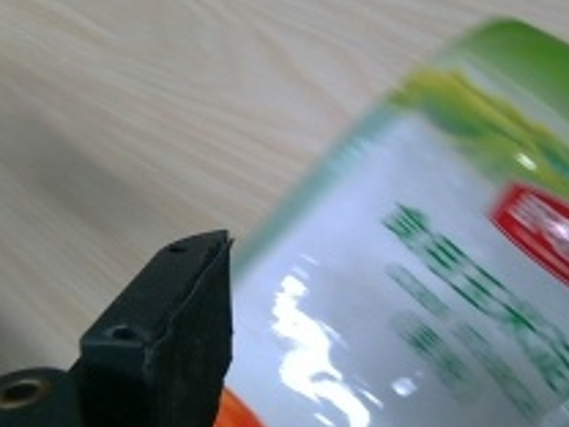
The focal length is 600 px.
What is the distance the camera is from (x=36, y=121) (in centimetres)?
25.9

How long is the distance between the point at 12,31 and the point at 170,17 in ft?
0.279

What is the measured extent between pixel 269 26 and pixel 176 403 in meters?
0.190

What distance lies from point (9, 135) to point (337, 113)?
14.3cm

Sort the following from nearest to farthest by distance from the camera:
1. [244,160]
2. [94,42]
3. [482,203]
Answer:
1. [482,203]
2. [244,160]
3. [94,42]

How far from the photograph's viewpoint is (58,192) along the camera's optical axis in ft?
0.780

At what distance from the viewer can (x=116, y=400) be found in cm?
6.7

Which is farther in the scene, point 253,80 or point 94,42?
point 94,42

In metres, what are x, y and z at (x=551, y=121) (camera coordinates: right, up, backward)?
(0.076, 0.026, -0.162)

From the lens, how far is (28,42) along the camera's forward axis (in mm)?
284

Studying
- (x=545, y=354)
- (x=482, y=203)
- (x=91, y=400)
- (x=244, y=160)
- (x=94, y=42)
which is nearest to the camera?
(x=91, y=400)

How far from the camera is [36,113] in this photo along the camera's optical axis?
261 mm

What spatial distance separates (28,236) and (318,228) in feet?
0.432

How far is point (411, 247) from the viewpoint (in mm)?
145

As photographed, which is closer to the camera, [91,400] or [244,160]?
[91,400]

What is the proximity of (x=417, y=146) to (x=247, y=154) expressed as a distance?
2.81 inches

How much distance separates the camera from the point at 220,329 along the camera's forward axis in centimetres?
9.2

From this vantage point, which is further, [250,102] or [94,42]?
[94,42]

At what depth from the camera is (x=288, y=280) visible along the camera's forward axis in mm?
145

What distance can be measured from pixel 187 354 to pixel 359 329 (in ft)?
0.207

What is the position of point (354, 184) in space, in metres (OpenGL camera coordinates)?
(0.019, 0.008, -0.160)

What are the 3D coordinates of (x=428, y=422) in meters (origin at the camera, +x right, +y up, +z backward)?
(0.030, -0.044, -0.121)

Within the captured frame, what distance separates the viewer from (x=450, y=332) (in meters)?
0.131
